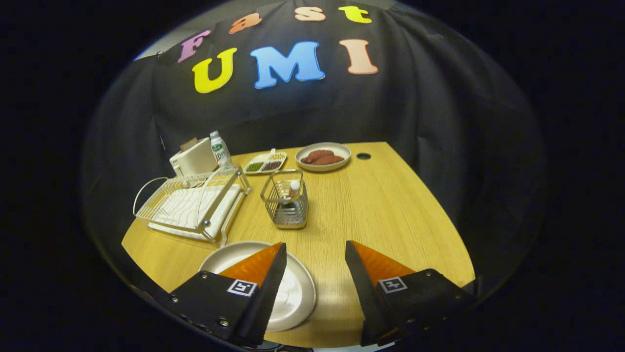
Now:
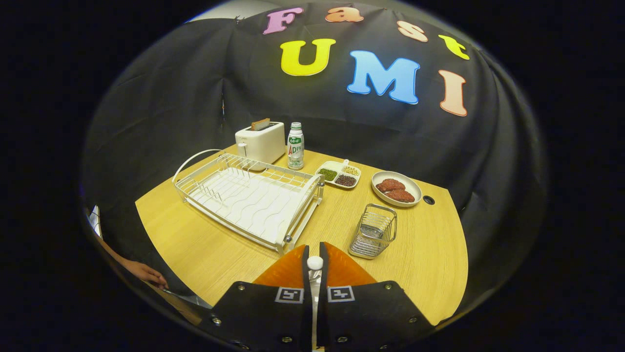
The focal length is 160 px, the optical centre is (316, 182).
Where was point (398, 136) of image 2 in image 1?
[317, 112]
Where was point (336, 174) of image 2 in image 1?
[262, 164]
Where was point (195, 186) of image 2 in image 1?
[153, 213]
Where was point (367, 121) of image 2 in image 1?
[282, 109]
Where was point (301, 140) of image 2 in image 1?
[222, 145]
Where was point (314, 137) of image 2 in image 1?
[241, 140]
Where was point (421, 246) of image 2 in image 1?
[362, 202]
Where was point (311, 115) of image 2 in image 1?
[233, 122]
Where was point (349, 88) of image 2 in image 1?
[257, 85]
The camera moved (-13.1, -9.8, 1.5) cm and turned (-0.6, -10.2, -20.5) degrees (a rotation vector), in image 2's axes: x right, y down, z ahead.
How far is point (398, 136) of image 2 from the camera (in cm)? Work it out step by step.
Match in image 1: (317, 112)
Lens distortion: too large to triangulate
Depth by eye ≈ 66.9 cm
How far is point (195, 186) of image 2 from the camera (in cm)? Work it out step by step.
Match in image 1: (153, 213)
Lens distortion: too large to triangulate
Depth by eye ≈ 43.2 cm
